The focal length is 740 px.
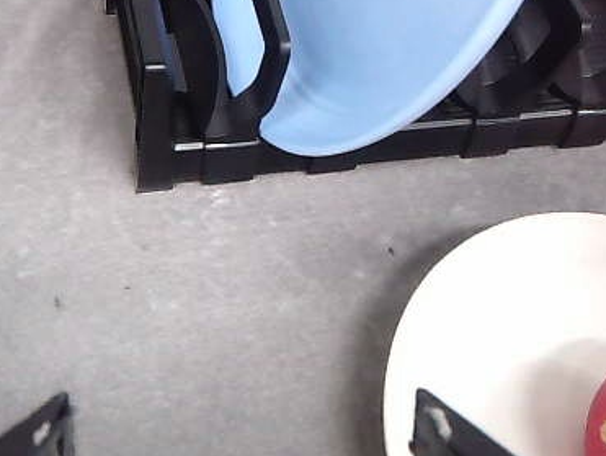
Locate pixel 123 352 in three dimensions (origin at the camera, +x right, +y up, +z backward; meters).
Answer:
(-0.071, -0.049, -0.287)

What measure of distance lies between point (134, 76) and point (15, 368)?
0.446 feet

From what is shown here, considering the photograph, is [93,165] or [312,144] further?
[93,165]

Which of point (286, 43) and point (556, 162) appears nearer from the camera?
point (286, 43)

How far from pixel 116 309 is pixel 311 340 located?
81mm

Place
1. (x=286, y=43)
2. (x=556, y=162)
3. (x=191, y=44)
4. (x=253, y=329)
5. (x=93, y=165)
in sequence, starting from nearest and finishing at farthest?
(x=286, y=43) < (x=253, y=329) < (x=93, y=165) < (x=191, y=44) < (x=556, y=162)

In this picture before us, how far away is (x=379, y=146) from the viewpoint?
35.1 centimetres

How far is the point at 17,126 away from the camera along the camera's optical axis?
0.33 m

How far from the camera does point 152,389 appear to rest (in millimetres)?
282

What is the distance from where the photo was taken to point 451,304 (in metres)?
0.31

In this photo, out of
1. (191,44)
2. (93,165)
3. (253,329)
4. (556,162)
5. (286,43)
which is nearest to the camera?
(286,43)

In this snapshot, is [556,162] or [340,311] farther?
[556,162]

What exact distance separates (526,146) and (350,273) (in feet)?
0.41

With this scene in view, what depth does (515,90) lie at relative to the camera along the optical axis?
0.36 metres

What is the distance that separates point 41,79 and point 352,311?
180mm

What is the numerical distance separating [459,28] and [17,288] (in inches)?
7.55

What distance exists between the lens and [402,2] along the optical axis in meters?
0.29

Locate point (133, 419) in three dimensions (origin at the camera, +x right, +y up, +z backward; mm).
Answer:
(-64, -72, -275)

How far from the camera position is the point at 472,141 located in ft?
1.20

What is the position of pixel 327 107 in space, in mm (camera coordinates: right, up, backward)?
(10, 52, -319)

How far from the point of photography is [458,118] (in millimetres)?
361

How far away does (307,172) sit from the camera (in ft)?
1.14

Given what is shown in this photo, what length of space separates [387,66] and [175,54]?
0.11 m
